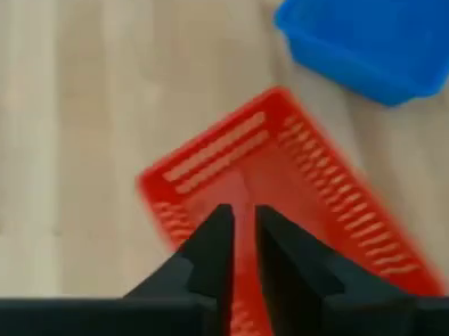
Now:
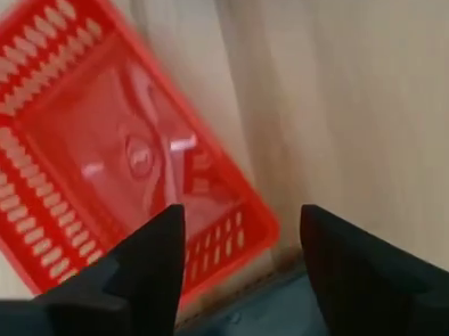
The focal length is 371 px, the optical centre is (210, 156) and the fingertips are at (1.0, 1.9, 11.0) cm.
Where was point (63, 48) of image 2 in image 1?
[242, 145]
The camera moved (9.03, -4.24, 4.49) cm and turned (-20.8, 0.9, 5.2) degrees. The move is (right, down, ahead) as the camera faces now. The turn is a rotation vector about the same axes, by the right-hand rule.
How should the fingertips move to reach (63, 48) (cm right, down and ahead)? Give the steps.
Match in image 1: (242, 145)
Lens distortion: small
Corrected for the turn = (242, 145) rotated by (20.8, -0.9, -5.2) degrees = (231, 0)
Parallax in x = 231 - 63 = 168 px
Pixels from centre = 231 - 210 = 21 px
Depth = (focal length · move right - pixels from centre · move ahead) / parallax = (371 · 9.03 - 21 · 4.49) / 168 = (3350.13 - 94.29) / 168 = 3255.84 / 168 = 19.4 cm
Right of the camera = (x - centre x) · depth / focal length = (63 - 210) · 19.4 / 371 = -7.7 cm
Down from the camera = (y - centre y) · depth / focal length = (48 - 156) · 19.4 / 371 = -5.6 cm
Offset = (right, down, depth) - fingertips = (-7.7, -5.6, 19.4) - (1.0, 1.9, 11.0) = (-8.7, -7.5, 8.4) cm
Between the fingers? no
